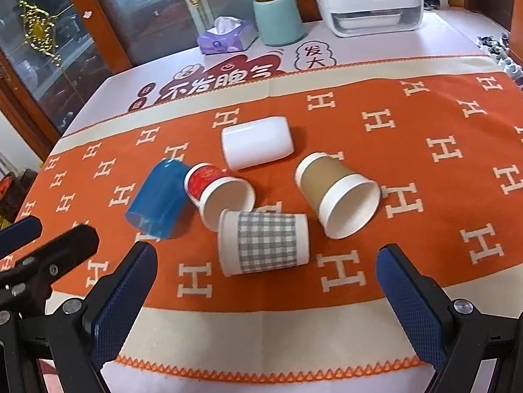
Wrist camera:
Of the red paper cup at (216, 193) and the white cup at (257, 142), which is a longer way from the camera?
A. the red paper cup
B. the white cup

B. the white cup

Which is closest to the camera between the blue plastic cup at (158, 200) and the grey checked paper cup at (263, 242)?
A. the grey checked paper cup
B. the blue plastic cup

A. the grey checked paper cup

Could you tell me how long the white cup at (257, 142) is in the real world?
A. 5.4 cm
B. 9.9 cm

B. 9.9 cm

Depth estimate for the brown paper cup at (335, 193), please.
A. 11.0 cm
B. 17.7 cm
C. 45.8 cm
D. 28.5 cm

D. 28.5 cm

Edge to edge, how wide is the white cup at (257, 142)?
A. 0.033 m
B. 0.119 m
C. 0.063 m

C. 0.063 m

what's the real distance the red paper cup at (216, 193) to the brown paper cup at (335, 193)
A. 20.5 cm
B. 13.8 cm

B. 13.8 cm

